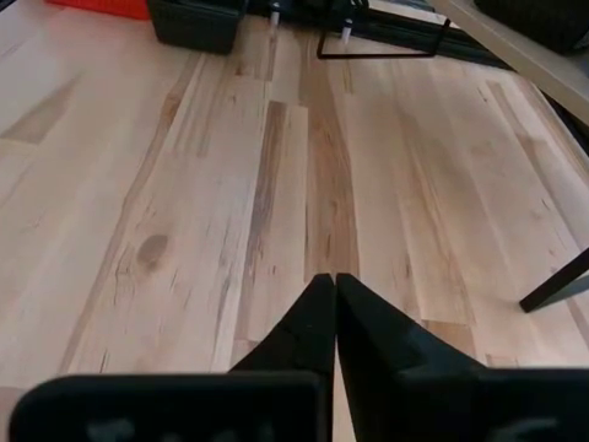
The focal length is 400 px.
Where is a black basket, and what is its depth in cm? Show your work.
Pixel: (195, 25)
Opposite edges: (155, 27), (237, 27)
Span in pixels = 237 - 155 = 82 px
Actual span ~ 9.6 cm
Depth = focal length * actual span / span in pixels = 400 * 9.6 / 82 = 46.8 cm
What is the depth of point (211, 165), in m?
0.354
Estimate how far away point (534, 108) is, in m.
0.564
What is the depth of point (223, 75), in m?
0.458
